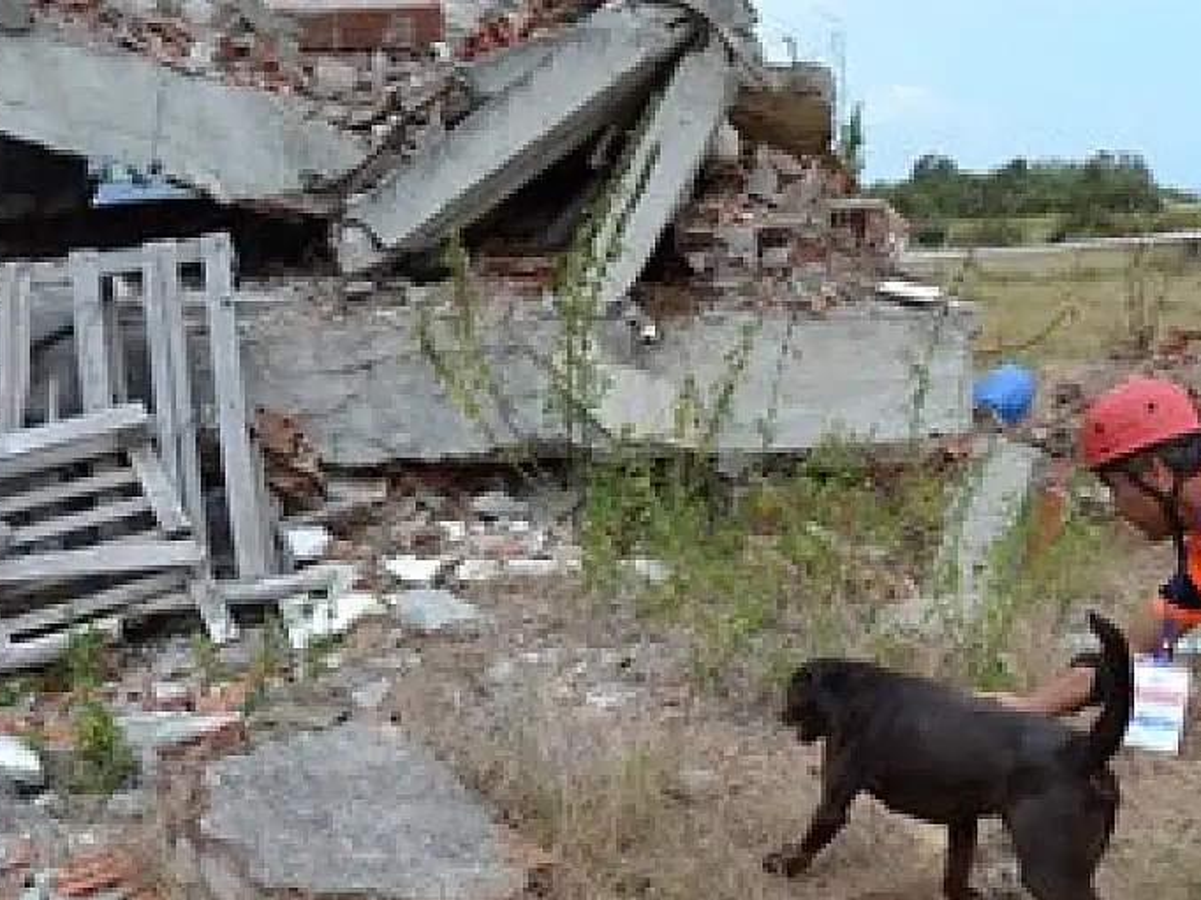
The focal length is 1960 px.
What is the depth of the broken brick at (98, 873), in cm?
453.9
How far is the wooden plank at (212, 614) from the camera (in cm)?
641.8
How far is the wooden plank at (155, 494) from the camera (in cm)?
642.2
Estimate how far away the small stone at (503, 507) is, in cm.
767.6
